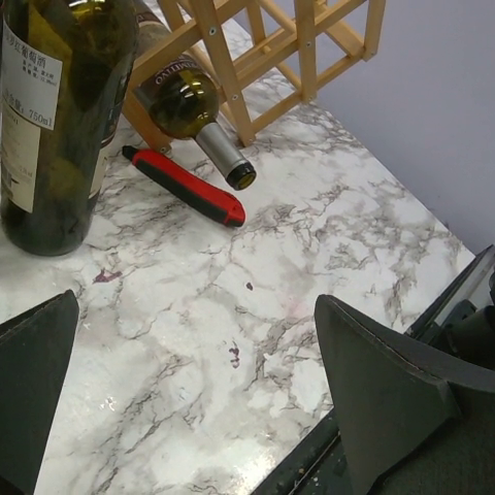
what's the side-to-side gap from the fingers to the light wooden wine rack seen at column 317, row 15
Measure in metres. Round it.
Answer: Close to 0.13 metres to the right.
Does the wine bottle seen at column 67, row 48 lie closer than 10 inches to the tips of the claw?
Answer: yep
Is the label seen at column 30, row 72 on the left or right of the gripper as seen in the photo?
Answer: Left, judging by the image.
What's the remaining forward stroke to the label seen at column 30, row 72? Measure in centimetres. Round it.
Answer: About 14 centimetres along the axis.
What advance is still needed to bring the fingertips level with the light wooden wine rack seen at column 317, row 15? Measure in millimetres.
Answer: Around 426 millimetres to go.
